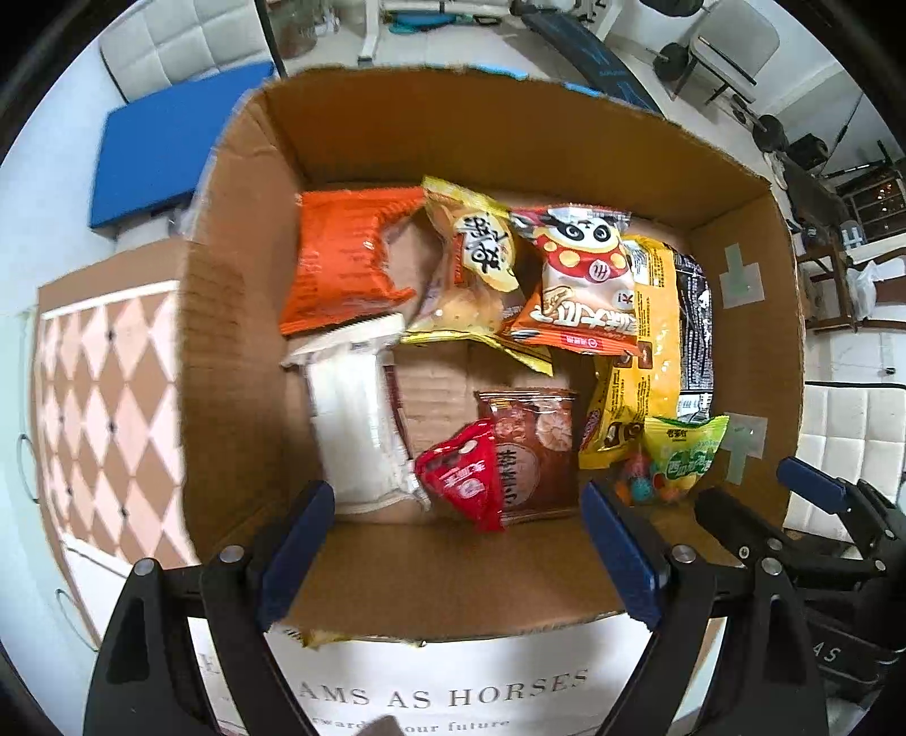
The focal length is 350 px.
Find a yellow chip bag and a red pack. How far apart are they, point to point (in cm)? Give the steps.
Yellow chip bag: pixel (482, 272), depth ≈ 16.8 cm
Red pack: pixel (465, 475), depth ≈ 18.8 cm
Offset across the image ≈ 10.7 cm
Depth offset = 18.8 - 16.8 = 2.0 cm
Straight-line distance = sqrt(offset across the image^2 + depth offset^2) = sqrt(10.7^2 + 2.0^2) = 10.9 cm
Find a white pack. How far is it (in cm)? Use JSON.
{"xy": [356, 419], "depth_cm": 18.4}
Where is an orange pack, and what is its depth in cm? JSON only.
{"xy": [339, 261], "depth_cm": 17.1}
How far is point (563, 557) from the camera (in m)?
0.173
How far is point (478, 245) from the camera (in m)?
0.170
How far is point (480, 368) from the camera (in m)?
0.226
